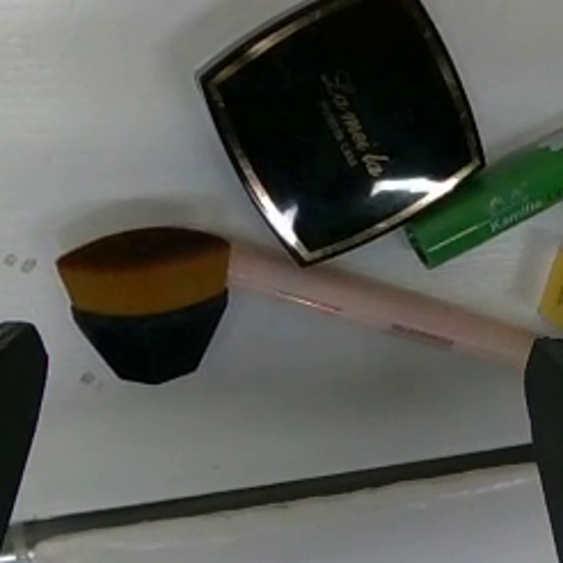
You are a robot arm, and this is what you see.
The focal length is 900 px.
Would pushing the green tube toward the square black compact send it rightward in this image? no
In standard image pixel coordinates, would the check x(the square black compact) < x(the green tube) pass? yes
